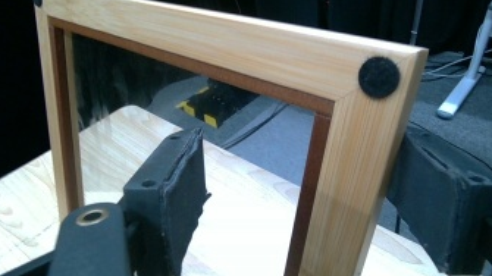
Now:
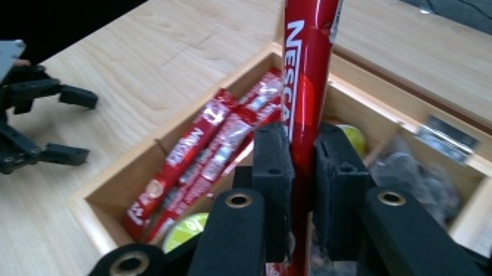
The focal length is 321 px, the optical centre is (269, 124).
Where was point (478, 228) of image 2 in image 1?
out of view
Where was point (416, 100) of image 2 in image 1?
out of view
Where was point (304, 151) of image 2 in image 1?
moved
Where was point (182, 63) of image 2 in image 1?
[2, 270]
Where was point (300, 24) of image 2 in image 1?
moved
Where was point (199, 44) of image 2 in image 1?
[33, 238]
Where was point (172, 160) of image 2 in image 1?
out of view
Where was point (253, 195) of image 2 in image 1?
on the gripper
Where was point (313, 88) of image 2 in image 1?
moved
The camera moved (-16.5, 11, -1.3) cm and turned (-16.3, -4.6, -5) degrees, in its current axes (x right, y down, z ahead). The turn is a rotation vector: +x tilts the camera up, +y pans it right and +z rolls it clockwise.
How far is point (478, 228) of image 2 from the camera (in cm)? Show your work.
Same point in image 1: out of view, so can't triangulate
Depth by eye ≈ 19.7 cm
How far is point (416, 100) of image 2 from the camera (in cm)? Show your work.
Same point in image 1: out of view, so can't triangulate
Depth by eye ≈ 24.4 cm
